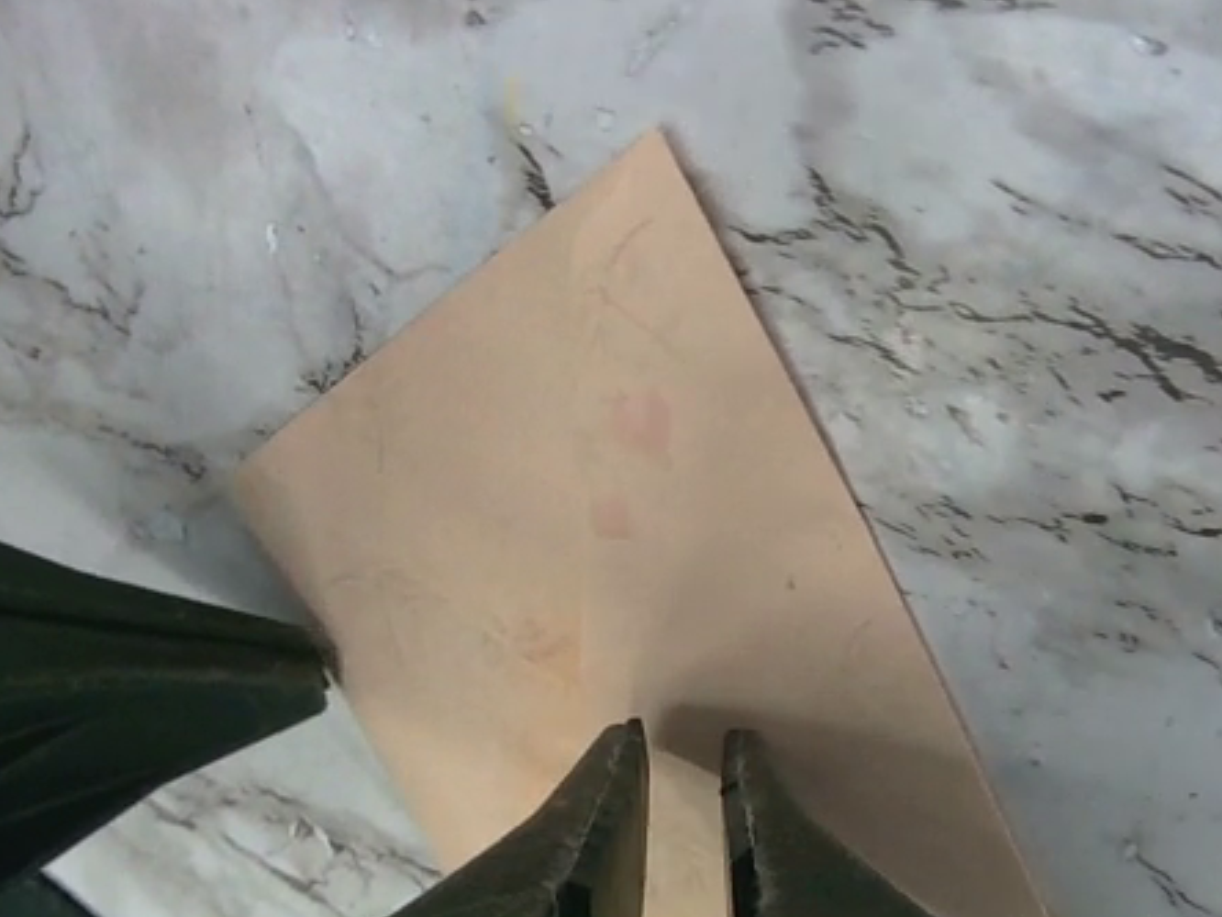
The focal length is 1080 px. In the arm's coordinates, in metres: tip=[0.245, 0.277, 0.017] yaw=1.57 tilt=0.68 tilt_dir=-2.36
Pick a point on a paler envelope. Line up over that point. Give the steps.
Paler envelope: at (568, 516)
Where the gripper would land: (706, 736)
Error right in the picture ~ -0.021 m
Error up in the picture ~ 0.030 m
Picture right, in the arm's axes = (cos(yaw), sin(yaw)) = (cos(1.57), sin(1.57)) = (0.001, 1.000)
Picture up, in the arm's axes = (-sin(yaw), cos(yaw)) = (-1.000, 0.001)
Move = error right * picture right + error up * picture up = -0.021 * (0.001, 1.000) + 0.030 * (-1.000, 0.001) = (-0.030, -0.021) m
Goal = tip + move = (0.245, 0.277) + (-0.030, -0.021) = (0.215, 0.256) m
Distance to move = sqrt((-0.030)**2 + (-0.021)**2) = 0.037 m
Already lined up (within 0.02 m)? 0.037 >= 0.02, so no
